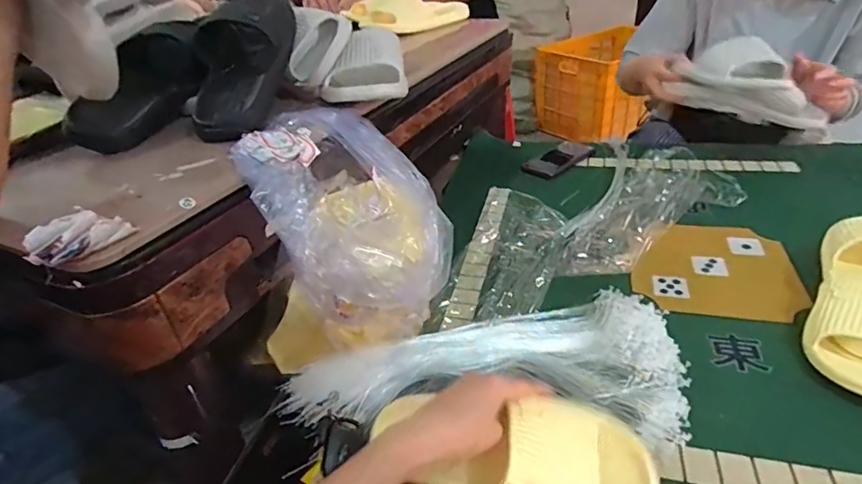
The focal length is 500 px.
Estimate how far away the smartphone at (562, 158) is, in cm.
102.3
